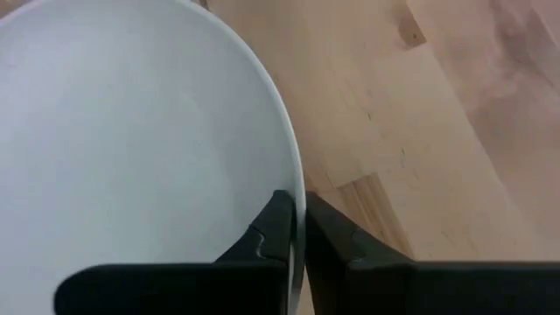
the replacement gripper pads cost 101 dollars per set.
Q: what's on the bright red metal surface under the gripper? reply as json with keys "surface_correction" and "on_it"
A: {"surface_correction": "the surface isn't red metal, it's light brown wood", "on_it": "a white round dish"}
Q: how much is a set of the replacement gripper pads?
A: 101 dollars per set
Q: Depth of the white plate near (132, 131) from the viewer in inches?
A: 5.3 inches.
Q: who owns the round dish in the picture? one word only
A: unknown
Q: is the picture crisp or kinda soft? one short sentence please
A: it's a bit soft and low-res, with fine details slightly blurred.
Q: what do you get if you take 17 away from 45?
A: you get 28
